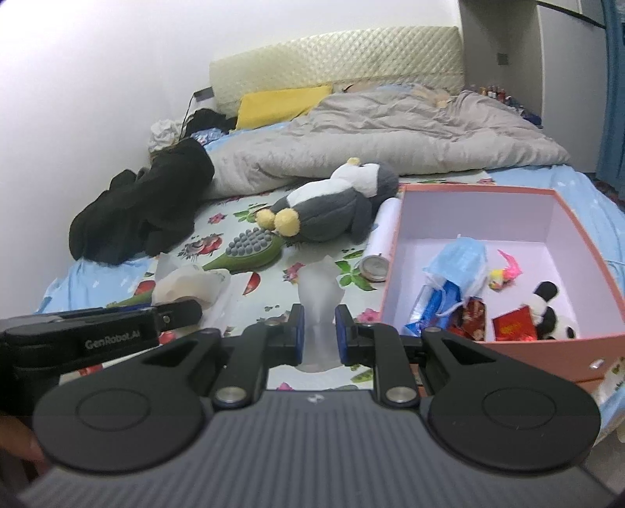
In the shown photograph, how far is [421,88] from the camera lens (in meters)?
1.206

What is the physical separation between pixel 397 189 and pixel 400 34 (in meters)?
1.665

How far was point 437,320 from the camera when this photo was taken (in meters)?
0.327

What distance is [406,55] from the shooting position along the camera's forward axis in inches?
65.16

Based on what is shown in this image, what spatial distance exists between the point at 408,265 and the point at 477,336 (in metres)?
0.205

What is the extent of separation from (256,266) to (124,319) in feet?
1.513

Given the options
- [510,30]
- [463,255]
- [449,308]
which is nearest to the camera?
[449,308]

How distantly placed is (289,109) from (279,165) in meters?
1.113

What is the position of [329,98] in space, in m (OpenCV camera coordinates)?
(0.059, -0.669, 1.247)

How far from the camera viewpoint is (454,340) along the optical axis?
0.079 m

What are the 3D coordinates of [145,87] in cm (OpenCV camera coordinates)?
(-130.1, -115.8, 168.0)

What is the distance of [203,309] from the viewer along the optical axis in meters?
0.222

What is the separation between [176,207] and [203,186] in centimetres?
12.9

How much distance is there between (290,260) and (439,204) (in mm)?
316

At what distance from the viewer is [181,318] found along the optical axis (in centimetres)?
19.1

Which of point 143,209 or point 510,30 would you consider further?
point 510,30

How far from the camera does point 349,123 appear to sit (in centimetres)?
107.1

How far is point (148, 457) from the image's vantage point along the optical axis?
1.29 inches

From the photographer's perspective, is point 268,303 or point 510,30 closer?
point 268,303

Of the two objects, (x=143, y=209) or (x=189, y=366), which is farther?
(x=143, y=209)

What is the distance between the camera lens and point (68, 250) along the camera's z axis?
107.3cm

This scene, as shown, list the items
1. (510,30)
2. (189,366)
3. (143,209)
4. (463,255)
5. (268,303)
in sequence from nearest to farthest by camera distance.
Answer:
1. (189,366)
2. (463,255)
3. (268,303)
4. (143,209)
5. (510,30)

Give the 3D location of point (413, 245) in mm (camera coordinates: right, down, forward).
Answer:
(191, 10, 556)
